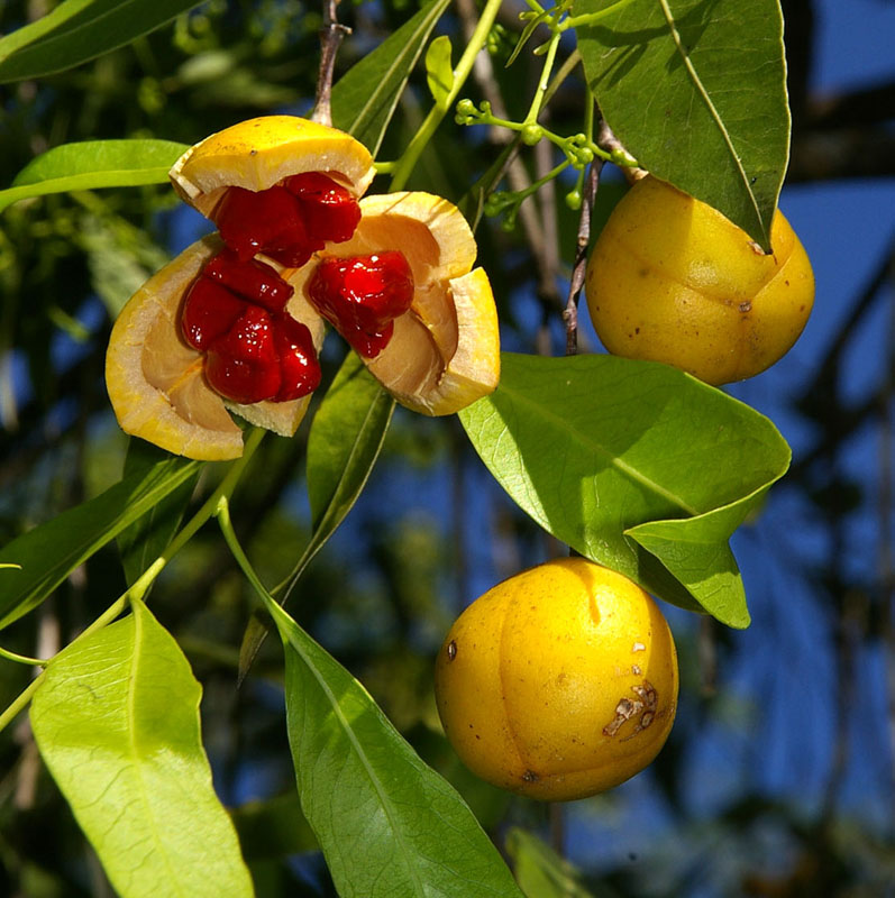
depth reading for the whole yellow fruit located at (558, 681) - 180 mm
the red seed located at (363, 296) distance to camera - 187 mm
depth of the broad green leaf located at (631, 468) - 183 mm
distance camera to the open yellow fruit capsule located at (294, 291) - 197 mm
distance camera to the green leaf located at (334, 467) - 201 mm
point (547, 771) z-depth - 184 mm
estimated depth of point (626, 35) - 179 mm
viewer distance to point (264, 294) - 189 mm
